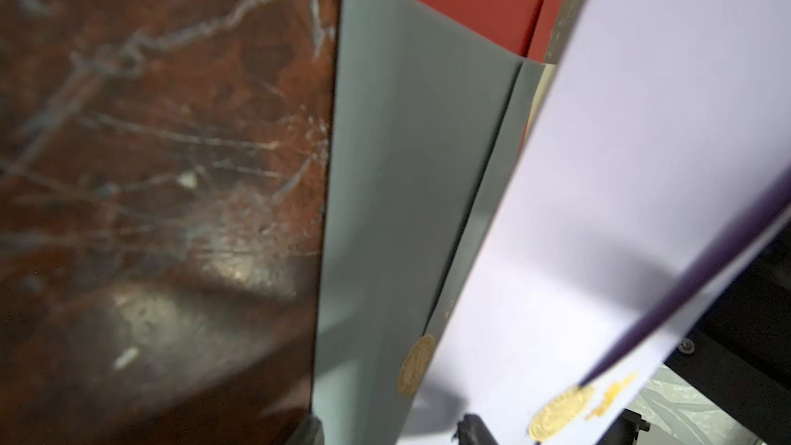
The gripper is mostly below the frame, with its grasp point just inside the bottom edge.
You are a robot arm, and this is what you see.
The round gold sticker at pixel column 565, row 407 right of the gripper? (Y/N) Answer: Y
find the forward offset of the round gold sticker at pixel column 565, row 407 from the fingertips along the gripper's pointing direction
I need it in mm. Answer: 22
